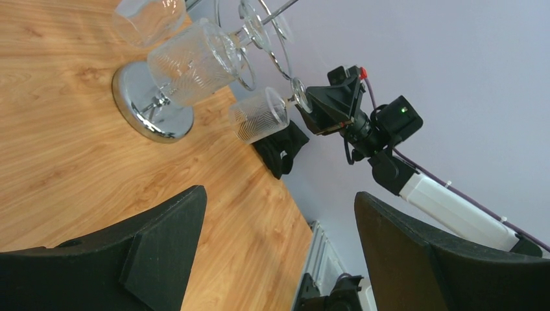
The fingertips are 0.273 m off the table.
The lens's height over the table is 0.343 m.
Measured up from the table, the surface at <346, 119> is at 0.270 m.
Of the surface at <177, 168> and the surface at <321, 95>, the surface at <177, 168> is lower.
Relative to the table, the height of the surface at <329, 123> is 0.240 m.
